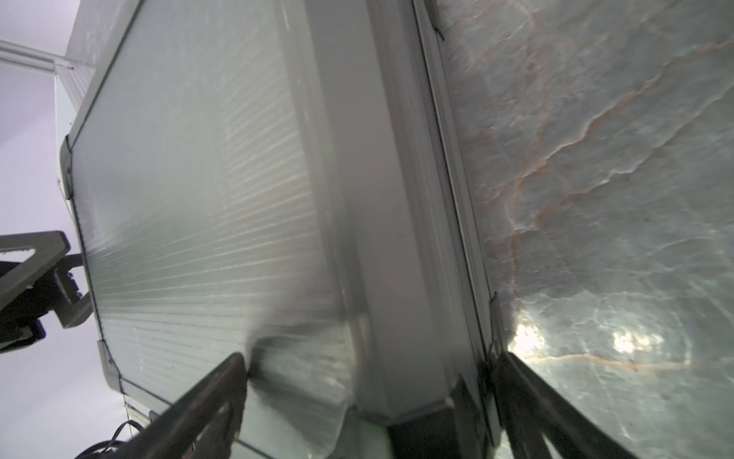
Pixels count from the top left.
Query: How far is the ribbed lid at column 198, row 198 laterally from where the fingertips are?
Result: 7.0 centimetres left
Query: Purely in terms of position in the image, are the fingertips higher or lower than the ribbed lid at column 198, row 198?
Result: lower
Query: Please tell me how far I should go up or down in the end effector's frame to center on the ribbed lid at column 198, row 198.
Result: 5.0 centimetres up
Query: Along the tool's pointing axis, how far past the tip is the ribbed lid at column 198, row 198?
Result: 3.4 centimetres
